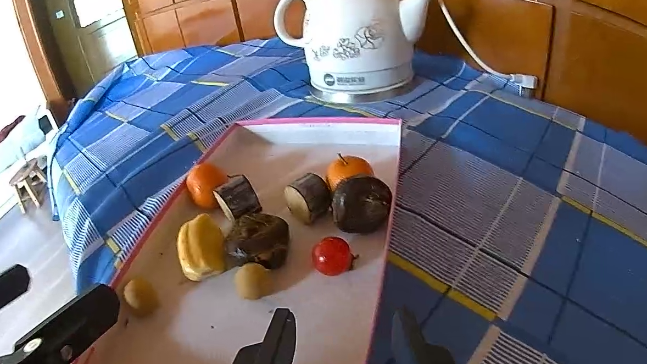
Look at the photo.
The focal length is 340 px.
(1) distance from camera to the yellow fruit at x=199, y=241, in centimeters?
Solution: Approx. 23 cm.
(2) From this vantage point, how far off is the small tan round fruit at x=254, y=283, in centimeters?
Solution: Approx. 21 cm.
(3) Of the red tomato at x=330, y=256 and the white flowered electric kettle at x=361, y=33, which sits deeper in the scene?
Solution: The white flowered electric kettle.
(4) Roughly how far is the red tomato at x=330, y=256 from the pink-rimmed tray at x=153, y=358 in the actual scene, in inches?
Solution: Approx. 6 in.
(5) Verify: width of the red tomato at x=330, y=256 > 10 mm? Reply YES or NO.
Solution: YES.
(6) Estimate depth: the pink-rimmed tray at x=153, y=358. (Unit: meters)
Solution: Approx. 0.19 m.
